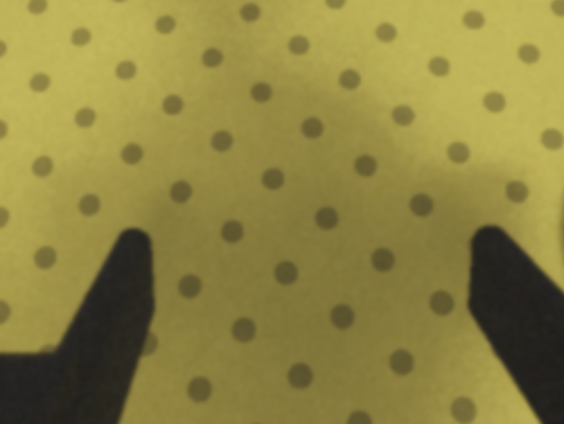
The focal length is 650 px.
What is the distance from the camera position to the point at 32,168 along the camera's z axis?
176 millimetres

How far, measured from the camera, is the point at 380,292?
168mm

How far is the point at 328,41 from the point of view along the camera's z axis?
0.589 ft

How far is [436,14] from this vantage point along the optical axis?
0.590 ft

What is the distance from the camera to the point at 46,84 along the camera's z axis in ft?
0.59

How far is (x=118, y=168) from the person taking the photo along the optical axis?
17.5 cm

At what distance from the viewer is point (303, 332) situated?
0.17 metres

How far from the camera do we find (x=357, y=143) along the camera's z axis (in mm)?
174

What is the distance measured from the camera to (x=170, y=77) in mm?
179
